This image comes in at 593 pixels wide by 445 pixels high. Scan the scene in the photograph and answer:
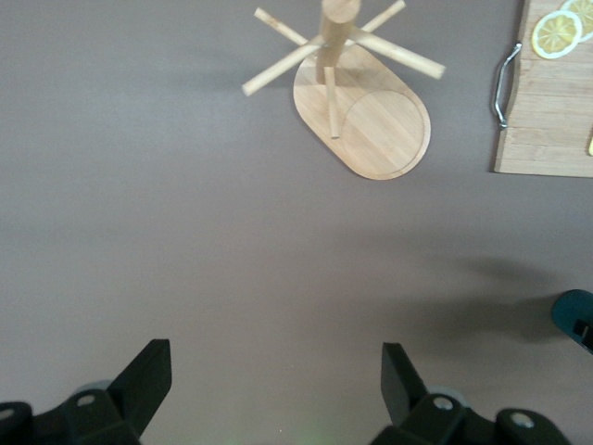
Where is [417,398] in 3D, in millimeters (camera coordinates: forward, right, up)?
(114, 38, -55)

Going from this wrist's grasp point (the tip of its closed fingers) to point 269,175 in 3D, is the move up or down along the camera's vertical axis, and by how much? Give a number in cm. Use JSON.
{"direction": "up", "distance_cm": 14.0}

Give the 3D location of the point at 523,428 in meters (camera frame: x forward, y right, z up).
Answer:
(0.092, 0.058, -0.052)

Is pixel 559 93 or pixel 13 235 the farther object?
pixel 13 235

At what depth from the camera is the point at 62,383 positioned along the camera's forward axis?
0.645 metres

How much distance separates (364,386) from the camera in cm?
63.3

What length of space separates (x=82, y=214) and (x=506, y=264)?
68.3 centimetres

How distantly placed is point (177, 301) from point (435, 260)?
0.429 m

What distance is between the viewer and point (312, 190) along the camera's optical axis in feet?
1.811

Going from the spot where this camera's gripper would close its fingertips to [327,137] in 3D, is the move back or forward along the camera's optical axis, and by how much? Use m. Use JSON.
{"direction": "forward", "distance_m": 0.360}

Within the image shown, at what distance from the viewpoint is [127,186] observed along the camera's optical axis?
55.6 centimetres

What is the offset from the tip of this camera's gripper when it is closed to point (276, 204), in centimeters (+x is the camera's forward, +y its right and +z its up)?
(39.4, -2.5, 9.6)

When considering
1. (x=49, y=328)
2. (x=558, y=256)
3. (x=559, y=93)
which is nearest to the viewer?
(x=559, y=93)

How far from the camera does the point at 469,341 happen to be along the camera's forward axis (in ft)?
1.996

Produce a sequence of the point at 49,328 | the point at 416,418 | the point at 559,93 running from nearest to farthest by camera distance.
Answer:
the point at 416,418
the point at 559,93
the point at 49,328

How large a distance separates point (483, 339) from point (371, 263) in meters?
0.240

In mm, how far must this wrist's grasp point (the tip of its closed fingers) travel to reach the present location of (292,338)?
468

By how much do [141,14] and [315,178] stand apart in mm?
336

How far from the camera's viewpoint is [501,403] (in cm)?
63.6

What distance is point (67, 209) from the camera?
0.567 meters

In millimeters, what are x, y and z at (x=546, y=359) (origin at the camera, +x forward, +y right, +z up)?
(614, 426, -229)

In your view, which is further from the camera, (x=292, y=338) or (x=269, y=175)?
(x=292, y=338)

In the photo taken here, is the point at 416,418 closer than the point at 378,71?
Yes

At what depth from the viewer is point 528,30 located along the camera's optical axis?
47.9cm

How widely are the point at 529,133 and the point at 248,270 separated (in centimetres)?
46.6

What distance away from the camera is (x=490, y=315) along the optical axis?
1.957 ft

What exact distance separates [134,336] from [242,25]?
1.731 ft
